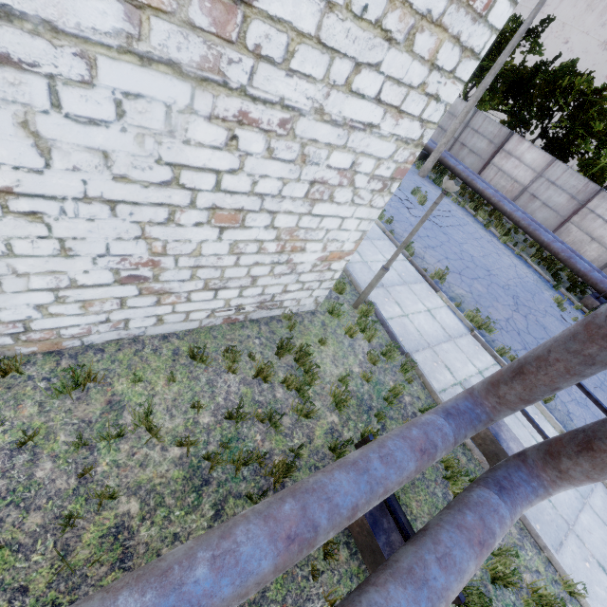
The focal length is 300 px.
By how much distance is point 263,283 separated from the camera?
508 cm

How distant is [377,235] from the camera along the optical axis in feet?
34.0

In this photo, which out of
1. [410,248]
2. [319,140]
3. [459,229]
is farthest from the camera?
[459,229]

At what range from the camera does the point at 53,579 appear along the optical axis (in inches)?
112

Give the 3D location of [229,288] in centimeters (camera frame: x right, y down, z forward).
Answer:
(-116, -23, 480)

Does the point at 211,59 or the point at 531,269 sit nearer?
the point at 211,59

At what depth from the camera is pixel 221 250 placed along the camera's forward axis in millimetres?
4094

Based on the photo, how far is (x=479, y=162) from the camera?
19516 mm

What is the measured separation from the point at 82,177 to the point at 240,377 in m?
3.37

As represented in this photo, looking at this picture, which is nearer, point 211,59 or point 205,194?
point 211,59

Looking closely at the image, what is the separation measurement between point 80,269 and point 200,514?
10.3 feet

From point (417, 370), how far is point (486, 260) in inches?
348

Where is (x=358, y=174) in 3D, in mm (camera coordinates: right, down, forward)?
(756, -1765, 4137)

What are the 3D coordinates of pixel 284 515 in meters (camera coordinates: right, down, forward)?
(-0.18, 1.95, 2.79)

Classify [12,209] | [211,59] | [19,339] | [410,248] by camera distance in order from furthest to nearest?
[410,248] > [19,339] > [12,209] > [211,59]

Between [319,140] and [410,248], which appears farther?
[410,248]

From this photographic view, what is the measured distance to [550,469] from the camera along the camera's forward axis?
154 inches

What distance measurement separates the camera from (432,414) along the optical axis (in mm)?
4406

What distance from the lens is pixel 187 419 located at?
13.8ft

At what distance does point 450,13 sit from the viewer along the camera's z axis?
3.02 meters

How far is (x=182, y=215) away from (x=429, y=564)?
4444 millimetres

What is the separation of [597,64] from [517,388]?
9609 cm

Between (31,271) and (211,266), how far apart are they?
1894 millimetres
